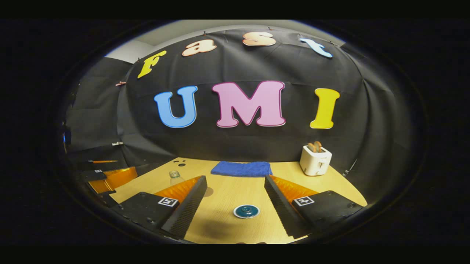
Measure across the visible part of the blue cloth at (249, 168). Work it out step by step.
Real size ≈ 36.7 cm
Edges: (212, 168), (271, 169)
Apparent size = √((271 - 212)² + (169 - 168)²) = 59 px
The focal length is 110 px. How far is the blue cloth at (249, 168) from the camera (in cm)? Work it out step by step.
Distance = focal length · real size / apparent size = 110 · 36.7 / 59 = 68.4 cm
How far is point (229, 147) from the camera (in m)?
0.683
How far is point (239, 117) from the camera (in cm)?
58.1
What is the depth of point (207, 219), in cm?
29.3
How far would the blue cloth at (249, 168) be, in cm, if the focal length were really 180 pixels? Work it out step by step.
Distance = focal length · real size / apparent size = 180 · 36.7 / 59 = 112.0 cm
